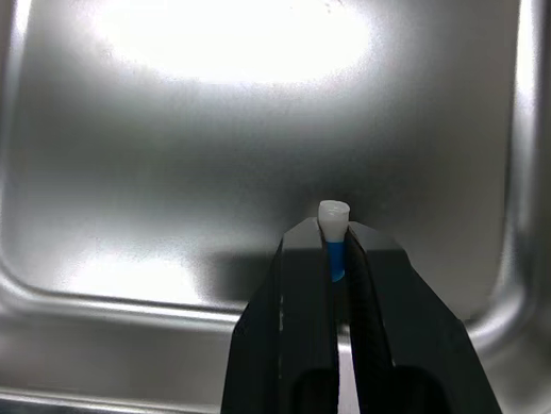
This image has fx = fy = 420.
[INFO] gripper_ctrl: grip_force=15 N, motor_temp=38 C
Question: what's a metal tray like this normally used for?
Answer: It's normally used for holding or carrying items such as food or small parts.

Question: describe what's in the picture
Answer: Black gripper fingers hold a small white and blue capsule-like item over a shiny silver metal tray or basin.

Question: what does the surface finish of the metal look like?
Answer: It has a smooth, satin-like finish with bright blurry reflections.

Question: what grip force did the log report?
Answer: The log reported a grip force of 15 N.

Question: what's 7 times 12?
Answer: 84

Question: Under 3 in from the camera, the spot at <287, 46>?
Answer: no

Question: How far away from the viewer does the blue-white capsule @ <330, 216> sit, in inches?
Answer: 3.9 in

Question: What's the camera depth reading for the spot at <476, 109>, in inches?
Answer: 4.7 in

